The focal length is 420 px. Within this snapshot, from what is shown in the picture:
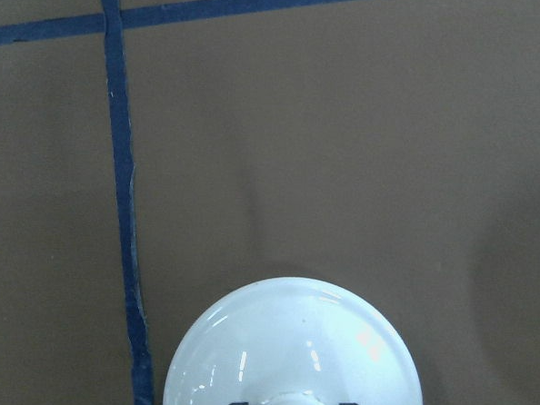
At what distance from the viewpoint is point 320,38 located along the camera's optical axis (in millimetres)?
201

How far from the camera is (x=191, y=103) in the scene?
0.656 ft

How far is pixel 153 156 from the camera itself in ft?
0.652

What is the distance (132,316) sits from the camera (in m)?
0.194

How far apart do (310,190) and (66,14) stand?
0.147 m

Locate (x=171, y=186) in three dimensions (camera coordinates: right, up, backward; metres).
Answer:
(-0.046, 0.007, -0.198)

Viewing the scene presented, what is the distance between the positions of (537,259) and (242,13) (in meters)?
0.179

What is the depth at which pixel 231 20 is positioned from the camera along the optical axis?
0.664 feet

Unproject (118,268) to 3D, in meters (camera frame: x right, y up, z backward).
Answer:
(-0.070, -0.031, -0.196)

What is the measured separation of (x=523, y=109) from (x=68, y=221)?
21.9 centimetres

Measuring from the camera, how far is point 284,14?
0.202m

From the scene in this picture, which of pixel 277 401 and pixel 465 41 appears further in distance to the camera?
pixel 465 41

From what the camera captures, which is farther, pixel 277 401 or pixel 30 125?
pixel 30 125

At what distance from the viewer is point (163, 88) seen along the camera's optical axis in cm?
20.1

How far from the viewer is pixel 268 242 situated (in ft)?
0.640

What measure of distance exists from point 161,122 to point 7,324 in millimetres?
119

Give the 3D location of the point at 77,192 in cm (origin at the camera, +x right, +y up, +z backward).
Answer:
(-9.1, 0.5, -19.8)

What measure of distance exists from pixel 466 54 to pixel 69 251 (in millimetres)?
208

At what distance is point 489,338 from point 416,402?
4.4 centimetres

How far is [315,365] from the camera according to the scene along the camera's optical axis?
17.7 cm

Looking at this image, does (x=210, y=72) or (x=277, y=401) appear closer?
(x=277, y=401)
